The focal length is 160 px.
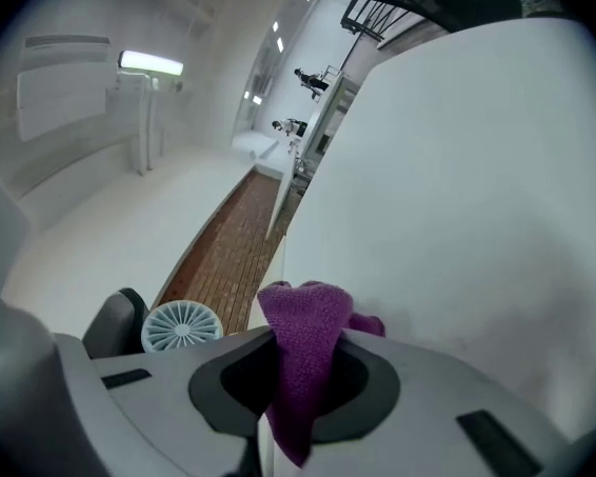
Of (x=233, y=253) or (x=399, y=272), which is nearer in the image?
(x=399, y=272)

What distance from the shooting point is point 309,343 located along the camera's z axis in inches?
2.77

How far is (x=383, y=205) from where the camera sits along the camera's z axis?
173 millimetres

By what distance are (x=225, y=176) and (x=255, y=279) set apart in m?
1.909

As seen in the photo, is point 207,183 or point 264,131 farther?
point 264,131

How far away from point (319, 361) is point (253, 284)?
4.828 ft

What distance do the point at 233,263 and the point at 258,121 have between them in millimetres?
6389

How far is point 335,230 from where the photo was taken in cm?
26.9

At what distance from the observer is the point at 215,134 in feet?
9.496

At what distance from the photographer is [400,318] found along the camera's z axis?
4.32 inches

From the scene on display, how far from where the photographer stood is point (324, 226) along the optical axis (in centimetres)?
31.3

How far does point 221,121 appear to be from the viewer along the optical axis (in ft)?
9.037

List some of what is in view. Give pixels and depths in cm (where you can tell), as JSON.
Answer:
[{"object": "pale fan", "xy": [180, 326]}, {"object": "purple cloth", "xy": [306, 333], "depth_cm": 7.2}]

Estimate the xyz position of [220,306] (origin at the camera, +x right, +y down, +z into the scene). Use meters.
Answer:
(-0.626, 0.549, 1.140)

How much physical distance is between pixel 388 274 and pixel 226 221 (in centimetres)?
200.9

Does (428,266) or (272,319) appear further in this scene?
(428,266)

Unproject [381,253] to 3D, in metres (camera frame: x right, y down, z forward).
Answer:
(0.088, 0.015, 0.156)

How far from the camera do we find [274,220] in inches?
50.14
